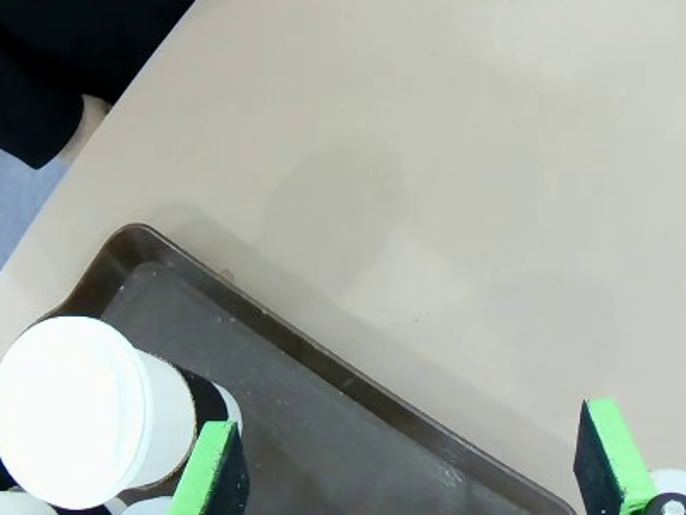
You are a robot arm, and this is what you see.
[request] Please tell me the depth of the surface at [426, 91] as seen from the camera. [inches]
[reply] ~17.6 inches
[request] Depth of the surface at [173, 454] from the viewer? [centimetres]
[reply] ~28.1 centimetres
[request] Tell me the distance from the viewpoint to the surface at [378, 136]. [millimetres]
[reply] ~446 millimetres
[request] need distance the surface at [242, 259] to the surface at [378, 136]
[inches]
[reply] ~5.3 inches
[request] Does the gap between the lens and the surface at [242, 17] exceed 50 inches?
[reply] Nope
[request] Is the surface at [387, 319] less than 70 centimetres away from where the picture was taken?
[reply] Yep
